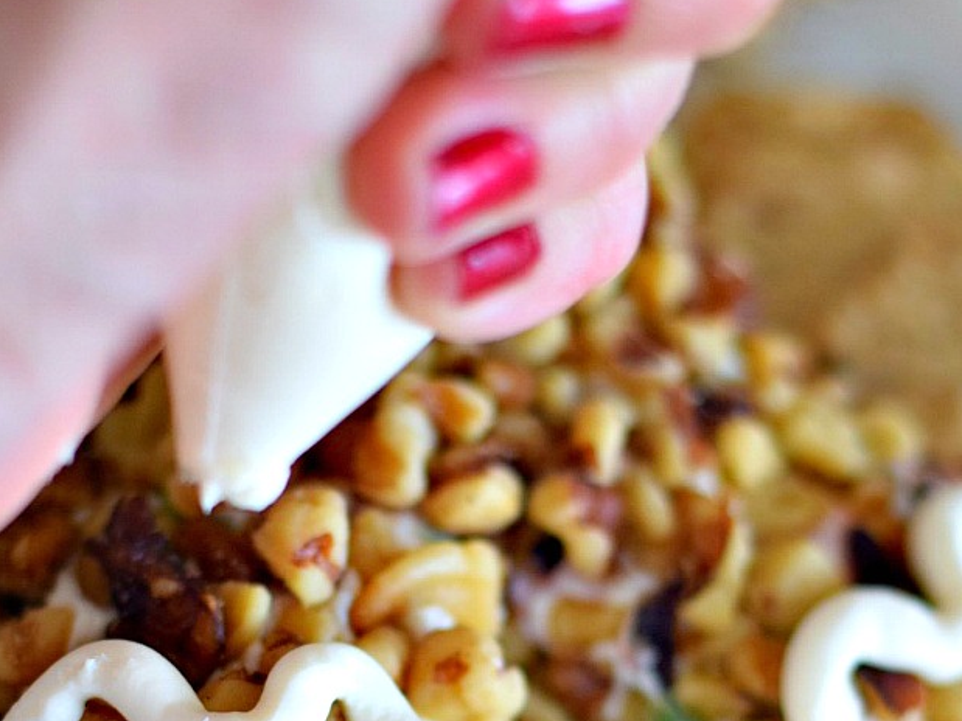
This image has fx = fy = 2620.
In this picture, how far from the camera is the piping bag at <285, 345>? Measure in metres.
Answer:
Roughly 0.215 metres from the viewpoint.
